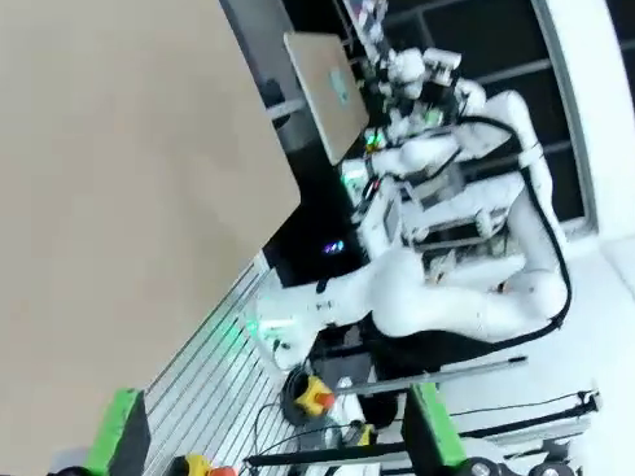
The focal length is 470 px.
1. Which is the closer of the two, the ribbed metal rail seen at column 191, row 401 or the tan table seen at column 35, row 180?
tan table
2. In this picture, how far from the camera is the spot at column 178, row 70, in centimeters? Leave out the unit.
79.5
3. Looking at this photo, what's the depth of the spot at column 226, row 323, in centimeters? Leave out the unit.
99.2
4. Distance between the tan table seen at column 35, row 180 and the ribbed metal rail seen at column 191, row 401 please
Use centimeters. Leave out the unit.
52.9
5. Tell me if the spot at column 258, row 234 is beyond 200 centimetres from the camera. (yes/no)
No.
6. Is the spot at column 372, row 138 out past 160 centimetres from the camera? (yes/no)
Yes.
